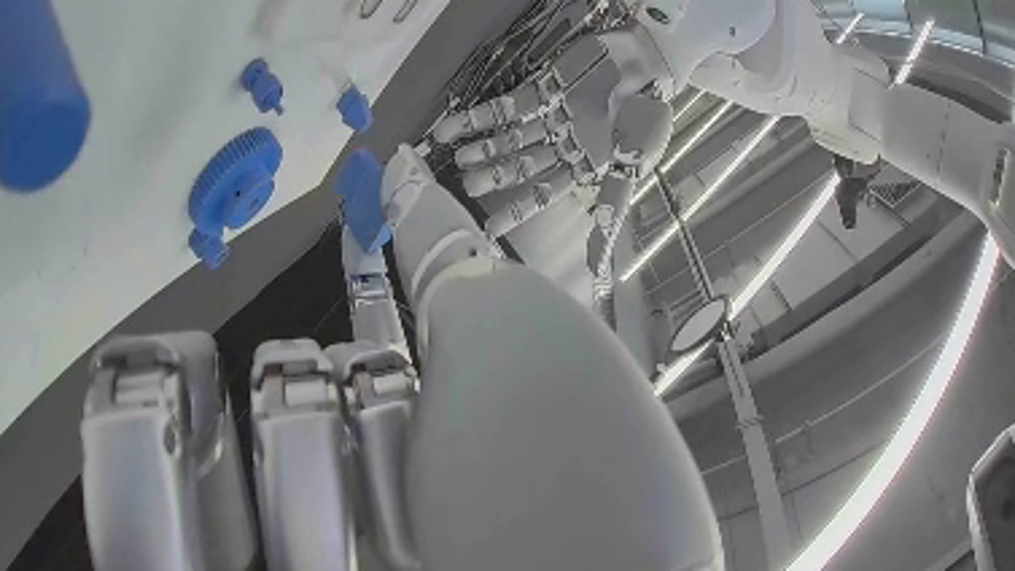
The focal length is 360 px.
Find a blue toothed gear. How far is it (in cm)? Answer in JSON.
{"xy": [235, 181], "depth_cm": 16.6}
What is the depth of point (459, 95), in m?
0.558
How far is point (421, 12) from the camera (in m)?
0.200
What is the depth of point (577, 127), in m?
0.266
